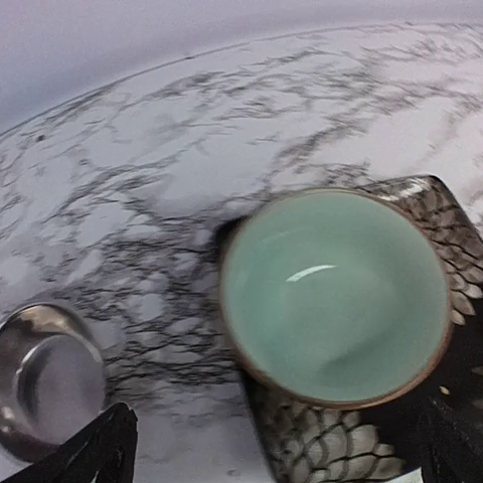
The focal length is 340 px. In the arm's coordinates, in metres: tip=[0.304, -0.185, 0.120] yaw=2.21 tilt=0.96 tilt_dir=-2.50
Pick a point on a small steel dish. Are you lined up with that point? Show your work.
Small steel dish: at (41, 382)
Going straight down, the gripper lands at: (278, 427)
Offset right in the image ≈ -0.179 m
Offset up in the image ≈ 0.015 m
Image right, in the arm's axes = (cos(yaw), sin(yaw)) = (cos(2.21), sin(2.21)) = (-0.597, 0.803)
Image up, in the arm's axes = (-sin(yaw), cos(yaw)) = (-0.803, -0.597)
Move = offset right × image right + offset up × image up = -0.179 × (-0.597, 0.803) + 0.015 × (-0.803, -0.597) = (0.095, -0.153) m
Target = tip + move = (0.304, -0.185) + (0.095, -0.153) = (0.399, -0.338) m
Distance to move = √(0.095² + (-0.153)²) = 0.180 m
Lined up (within 0.02 m)? 0.180 ≥ 0.02, so no
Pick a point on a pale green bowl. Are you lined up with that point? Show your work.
Pale green bowl: at (334, 304)
Going straight down, the gripper lands at: (278, 427)
Offset right in the image ≈ 0.038 m
Offset up in the image ≈ 0.076 m
Image right, in the arm's axes = (cos(yaw), sin(yaw)) = (cos(2.21), sin(2.21)) = (-0.597, 0.803)
Image up, in the arm's axes = (-sin(yaw), cos(yaw)) = (-0.803, -0.597)
Move = offset right × image right + offset up × image up = 0.038 × (-0.597, 0.803) + 0.076 × (-0.803, -0.597) = (-0.084, -0.015) m
Target = tip + move = (0.304, -0.185) + (-0.084, -0.015) = (0.220, -0.200) m
Distance to move = √((-0.084)² + (-0.015)²) = 0.085 m
Lined up (within 0.02 m)? 0.085 ≥ 0.02, so no
